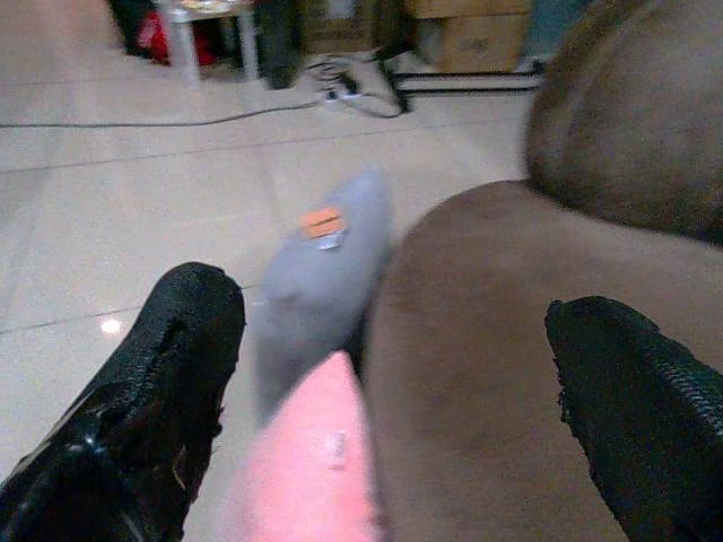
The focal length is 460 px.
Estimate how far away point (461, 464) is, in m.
0.33
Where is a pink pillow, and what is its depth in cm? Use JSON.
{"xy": [302, 490], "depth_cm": 35.2}
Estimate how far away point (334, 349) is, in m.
0.49
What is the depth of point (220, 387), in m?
0.09
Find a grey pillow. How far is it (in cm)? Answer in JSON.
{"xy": [318, 290], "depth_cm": 44.0}
